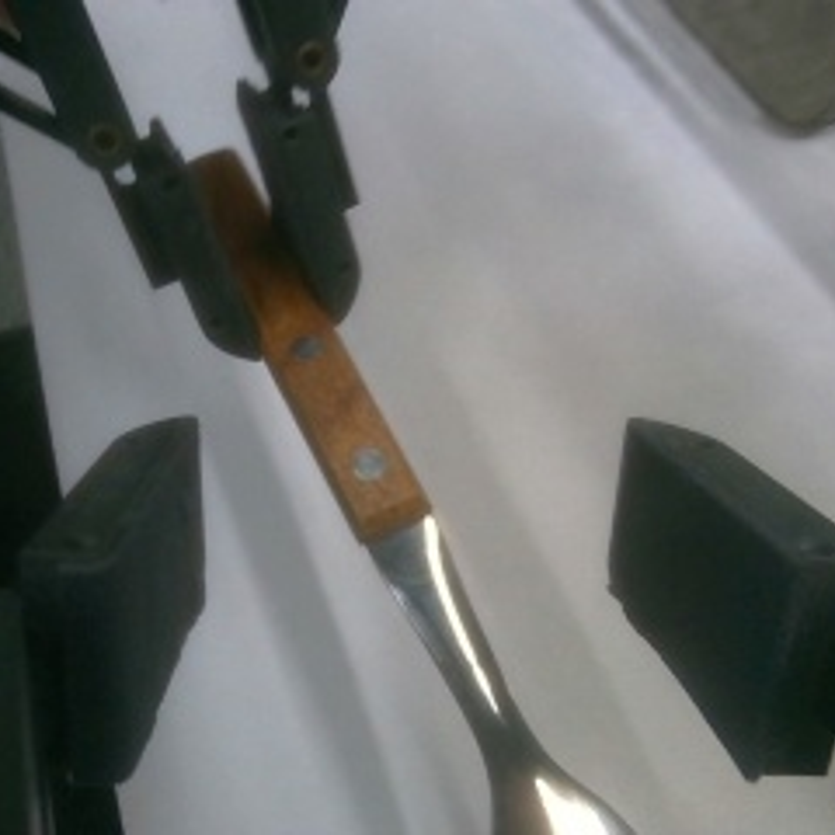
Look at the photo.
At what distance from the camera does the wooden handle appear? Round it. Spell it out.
five inches
